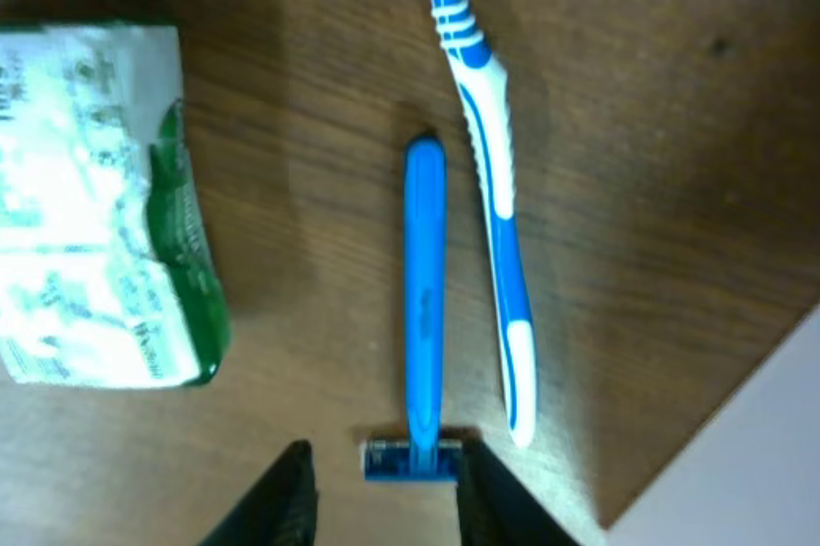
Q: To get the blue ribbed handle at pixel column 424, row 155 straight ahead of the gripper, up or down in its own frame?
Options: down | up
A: up
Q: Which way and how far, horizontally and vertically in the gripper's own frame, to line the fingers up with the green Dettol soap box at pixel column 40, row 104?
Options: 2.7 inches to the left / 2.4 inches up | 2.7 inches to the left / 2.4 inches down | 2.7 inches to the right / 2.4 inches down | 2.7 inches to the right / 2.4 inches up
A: 2.7 inches to the left / 2.4 inches up
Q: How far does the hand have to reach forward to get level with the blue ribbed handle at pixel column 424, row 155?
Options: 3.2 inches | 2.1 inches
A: 2.1 inches
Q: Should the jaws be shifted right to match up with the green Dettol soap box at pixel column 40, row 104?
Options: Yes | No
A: No
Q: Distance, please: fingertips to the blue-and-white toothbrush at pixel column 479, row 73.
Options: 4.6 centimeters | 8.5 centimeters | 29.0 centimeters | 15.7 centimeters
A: 8.5 centimeters
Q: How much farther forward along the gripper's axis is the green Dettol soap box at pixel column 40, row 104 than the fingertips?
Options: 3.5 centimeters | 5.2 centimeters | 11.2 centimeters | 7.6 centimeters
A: 3.5 centimeters
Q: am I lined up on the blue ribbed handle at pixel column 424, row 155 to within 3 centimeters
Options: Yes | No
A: No
